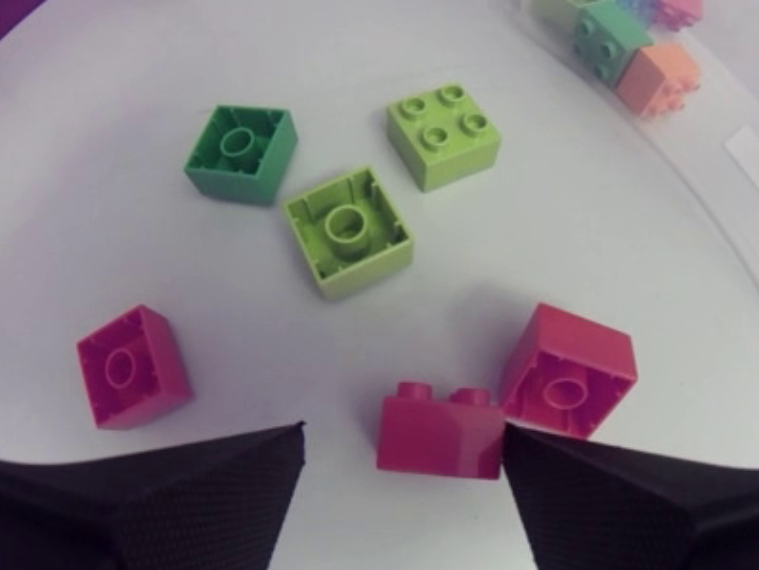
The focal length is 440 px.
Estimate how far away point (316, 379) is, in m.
0.140
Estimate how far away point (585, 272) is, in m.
0.151
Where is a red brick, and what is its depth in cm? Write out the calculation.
Location: (440, 431)
Edges: (379, 424), (502, 437)
Apparent span = sqrt((502 - 379)^2 + (437 - 424)^2) = 124 px
Actual span: about 3.2 cm
Distance from the camera = focal length * actual span / apparent span = 440 * 3.2 / 124 = 11.4 cm
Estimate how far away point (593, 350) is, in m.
0.110
